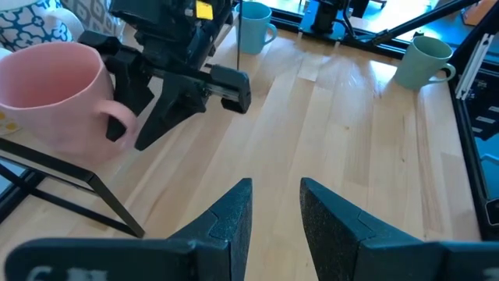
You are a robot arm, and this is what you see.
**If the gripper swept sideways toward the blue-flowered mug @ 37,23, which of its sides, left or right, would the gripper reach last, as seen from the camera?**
left

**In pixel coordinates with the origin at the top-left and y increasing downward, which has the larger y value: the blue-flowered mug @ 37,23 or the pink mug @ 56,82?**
the pink mug

